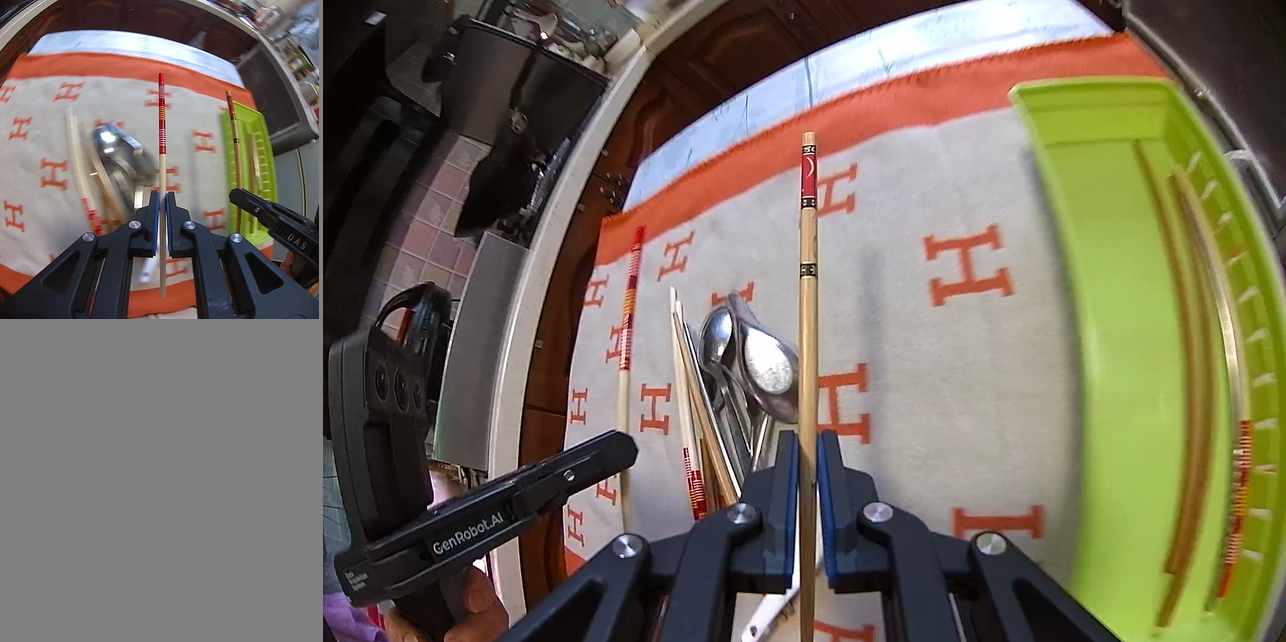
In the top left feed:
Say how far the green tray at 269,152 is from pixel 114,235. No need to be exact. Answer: 34 cm.
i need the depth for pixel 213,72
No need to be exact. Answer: 35 cm.
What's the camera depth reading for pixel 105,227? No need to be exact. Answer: 18 cm.
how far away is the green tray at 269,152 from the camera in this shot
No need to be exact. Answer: 27 cm.
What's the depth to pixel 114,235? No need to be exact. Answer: 7 cm.
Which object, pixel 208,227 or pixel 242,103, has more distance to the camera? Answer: Pixel 242,103.
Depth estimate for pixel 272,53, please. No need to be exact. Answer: 47 cm.
